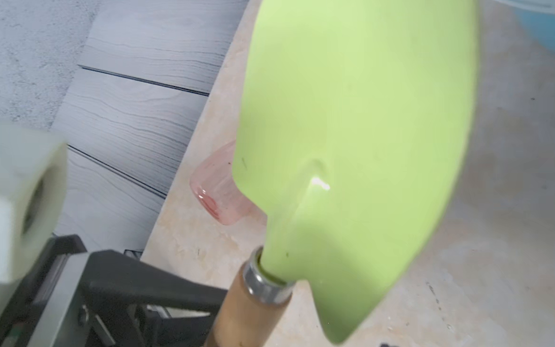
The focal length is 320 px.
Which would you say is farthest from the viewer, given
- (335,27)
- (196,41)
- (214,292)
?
(196,41)

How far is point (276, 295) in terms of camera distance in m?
0.11

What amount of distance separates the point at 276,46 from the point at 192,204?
1.660 feet

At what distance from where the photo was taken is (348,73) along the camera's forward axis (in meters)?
0.06

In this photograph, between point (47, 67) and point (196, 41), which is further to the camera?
point (196, 41)

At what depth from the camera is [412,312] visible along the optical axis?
0.26 meters

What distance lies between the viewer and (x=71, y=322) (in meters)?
0.12

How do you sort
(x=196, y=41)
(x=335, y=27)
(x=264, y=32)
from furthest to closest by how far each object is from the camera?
(x=196, y=41)
(x=264, y=32)
(x=335, y=27)

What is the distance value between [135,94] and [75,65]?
10.6 cm

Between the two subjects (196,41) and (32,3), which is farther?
(196,41)

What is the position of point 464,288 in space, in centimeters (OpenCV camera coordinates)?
(14.2, 8.1, 24.2)

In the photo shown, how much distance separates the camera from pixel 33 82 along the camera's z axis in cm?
52.6

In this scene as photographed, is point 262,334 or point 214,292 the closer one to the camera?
point 262,334

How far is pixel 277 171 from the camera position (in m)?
0.10

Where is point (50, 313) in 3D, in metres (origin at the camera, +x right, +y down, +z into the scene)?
(-0.083, 0.047, 0.115)

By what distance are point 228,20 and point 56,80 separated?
0.35m

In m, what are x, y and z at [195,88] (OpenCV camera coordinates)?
(-0.176, -0.170, 0.679)

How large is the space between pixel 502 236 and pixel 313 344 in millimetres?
191

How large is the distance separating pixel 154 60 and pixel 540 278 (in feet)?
2.13

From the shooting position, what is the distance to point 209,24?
2.180ft

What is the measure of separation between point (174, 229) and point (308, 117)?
539 millimetres

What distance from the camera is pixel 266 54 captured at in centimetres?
8.6

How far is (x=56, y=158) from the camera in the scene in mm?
89
